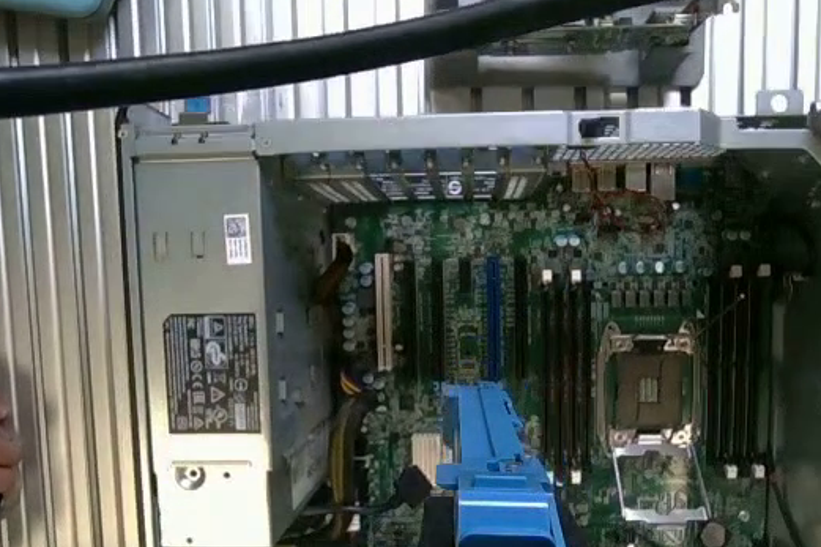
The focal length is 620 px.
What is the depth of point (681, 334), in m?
0.462
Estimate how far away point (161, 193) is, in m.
0.319
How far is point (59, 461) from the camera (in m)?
0.511
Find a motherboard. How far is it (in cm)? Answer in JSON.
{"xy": [612, 300], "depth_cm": 46.0}
